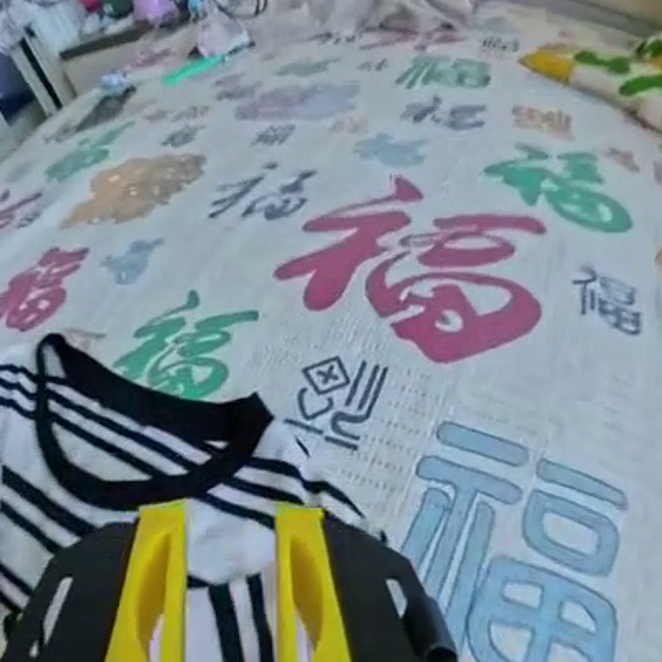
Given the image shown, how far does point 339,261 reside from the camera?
38.3 centimetres

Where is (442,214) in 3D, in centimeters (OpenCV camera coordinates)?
(9.7, -10.4, 42.0)

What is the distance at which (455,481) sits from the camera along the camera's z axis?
0.813 feet

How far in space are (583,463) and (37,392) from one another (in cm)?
38.9

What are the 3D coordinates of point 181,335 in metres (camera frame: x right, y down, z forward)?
(-0.110, 0.000, 0.345)

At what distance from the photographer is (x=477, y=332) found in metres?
0.320

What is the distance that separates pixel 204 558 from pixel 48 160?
0.756 m

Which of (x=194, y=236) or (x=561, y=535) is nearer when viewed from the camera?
(x=561, y=535)

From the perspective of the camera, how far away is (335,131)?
22.30 inches

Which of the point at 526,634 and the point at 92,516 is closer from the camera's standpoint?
the point at 526,634

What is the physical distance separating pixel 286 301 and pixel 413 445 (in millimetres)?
148

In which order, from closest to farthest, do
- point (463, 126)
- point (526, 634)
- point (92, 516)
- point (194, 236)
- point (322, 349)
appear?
point (526, 634) → point (92, 516) → point (322, 349) → point (194, 236) → point (463, 126)

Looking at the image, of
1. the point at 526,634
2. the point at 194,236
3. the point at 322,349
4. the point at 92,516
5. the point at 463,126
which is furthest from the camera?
the point at 463,126

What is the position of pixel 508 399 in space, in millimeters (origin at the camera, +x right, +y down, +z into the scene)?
(109, 35, 283)

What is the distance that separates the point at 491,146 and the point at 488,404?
1.155 ft

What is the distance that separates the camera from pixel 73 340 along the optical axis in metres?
0.364

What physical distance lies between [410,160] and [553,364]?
282mm

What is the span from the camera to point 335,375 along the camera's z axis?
0.992 ft

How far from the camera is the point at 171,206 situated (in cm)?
48.8

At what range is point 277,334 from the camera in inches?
13.09

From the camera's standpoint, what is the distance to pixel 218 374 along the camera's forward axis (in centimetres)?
31.4

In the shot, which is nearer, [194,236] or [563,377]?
[563,377]

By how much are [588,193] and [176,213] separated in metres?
0.405
